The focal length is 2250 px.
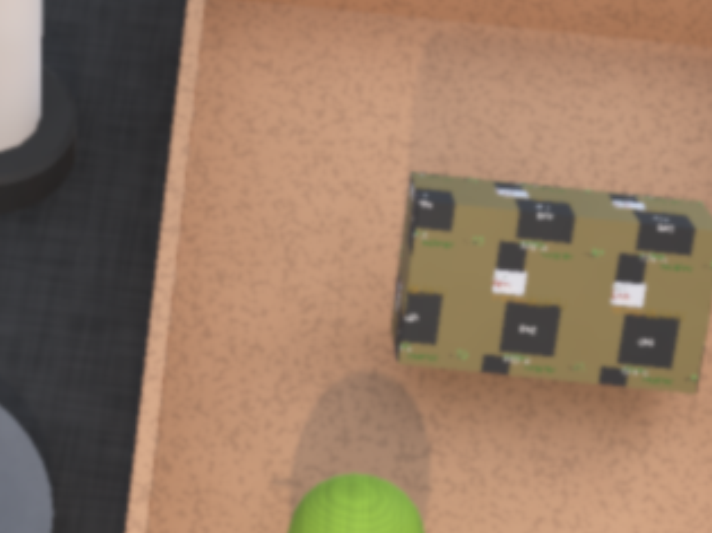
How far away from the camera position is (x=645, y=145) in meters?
1.420

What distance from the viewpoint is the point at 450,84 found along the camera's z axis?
1433mm

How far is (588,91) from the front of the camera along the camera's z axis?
1.443m

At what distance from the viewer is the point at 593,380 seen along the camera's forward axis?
1254mm

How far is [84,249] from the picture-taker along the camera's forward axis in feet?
4.343

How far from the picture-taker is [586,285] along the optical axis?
48.78 inches

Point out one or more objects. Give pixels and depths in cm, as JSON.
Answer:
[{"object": "box", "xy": [554, 283], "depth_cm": 123.8}]

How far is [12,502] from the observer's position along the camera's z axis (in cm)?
119.8

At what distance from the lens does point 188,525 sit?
1214 mm
